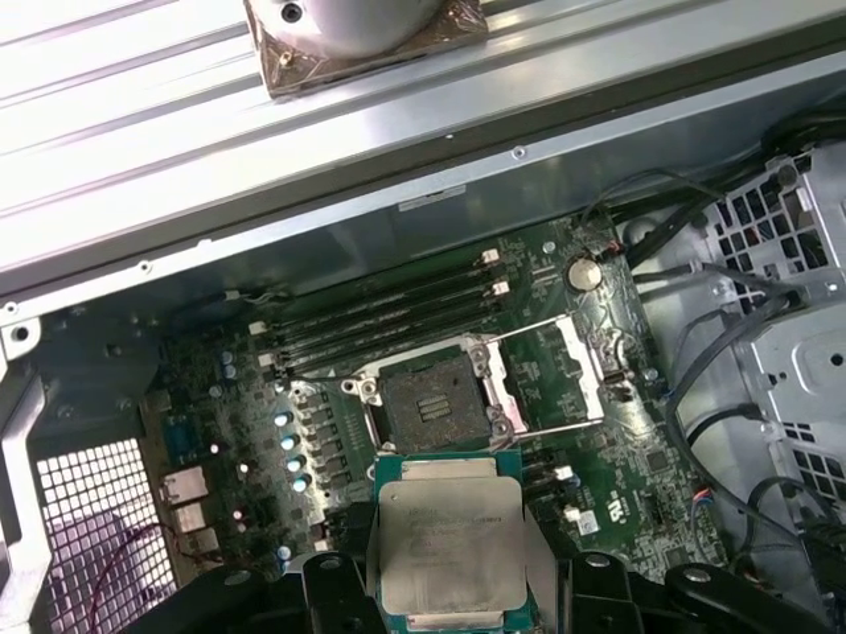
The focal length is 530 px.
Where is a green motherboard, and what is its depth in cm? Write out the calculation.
Position in the image: (266, 408)
Opposite edges: (201, 501), (665, 385)
Size in the image = √((665 − 201)² + (501 − 385)²) = 478 px
Real size ≈ 28.7 cm
Distance = focal length × real size ÷ size in the image = 530 × 28.7 ÷ 478 = 31.8 cm
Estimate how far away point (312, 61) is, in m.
0.36
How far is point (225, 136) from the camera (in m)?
0.36
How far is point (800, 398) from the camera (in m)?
0.24
